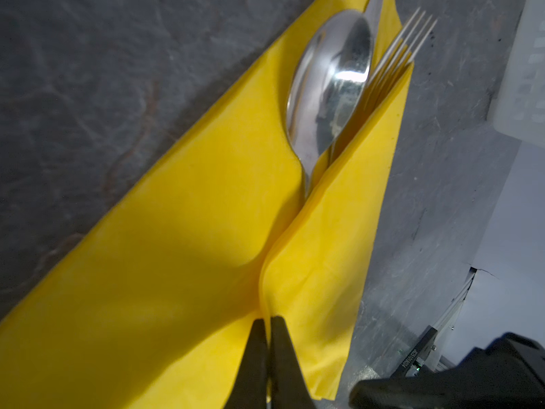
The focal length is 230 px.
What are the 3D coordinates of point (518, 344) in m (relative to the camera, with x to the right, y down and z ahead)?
(0.126, 0.067, 0.123)

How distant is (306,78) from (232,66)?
0.081ft

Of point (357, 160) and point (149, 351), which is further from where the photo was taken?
point (357, 160)

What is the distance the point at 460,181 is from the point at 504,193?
31.1 cm

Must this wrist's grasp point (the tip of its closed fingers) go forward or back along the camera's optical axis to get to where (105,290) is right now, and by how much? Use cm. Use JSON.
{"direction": "back", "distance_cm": 3.2}

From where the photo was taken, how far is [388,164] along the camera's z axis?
119mm

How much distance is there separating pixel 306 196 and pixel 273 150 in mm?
27

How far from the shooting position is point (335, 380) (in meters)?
0.159

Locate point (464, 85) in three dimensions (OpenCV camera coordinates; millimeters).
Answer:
(145, -85, 179)

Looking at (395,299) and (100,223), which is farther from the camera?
(395,299)

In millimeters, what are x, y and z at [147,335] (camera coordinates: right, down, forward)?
(-41, 40, 74)

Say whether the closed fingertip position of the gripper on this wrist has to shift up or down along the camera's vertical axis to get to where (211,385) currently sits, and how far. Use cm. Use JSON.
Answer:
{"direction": "down", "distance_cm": 2.5}

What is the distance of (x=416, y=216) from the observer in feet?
0.666

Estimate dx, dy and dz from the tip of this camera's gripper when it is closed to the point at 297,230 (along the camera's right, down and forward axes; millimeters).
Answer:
(15, -39, 3)

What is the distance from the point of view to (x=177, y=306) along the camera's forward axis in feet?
0.255

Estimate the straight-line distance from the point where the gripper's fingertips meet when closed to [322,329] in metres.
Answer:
0.052

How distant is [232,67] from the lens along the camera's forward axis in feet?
0.223

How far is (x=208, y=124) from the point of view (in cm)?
6.6

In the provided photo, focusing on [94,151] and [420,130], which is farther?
[420,130]

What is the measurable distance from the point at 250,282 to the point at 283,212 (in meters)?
0.031

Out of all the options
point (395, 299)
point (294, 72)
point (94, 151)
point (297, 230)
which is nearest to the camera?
point (94, 151)

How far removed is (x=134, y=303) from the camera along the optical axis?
0.224ft

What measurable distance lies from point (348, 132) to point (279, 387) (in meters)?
0.089

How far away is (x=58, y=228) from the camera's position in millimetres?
55

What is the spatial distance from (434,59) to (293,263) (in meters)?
0.141

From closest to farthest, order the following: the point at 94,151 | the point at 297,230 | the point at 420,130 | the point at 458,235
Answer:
the point at 94,151 < the point at 297,230 < the point at 420,130 < the point at 458,235

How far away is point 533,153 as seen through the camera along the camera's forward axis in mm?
404
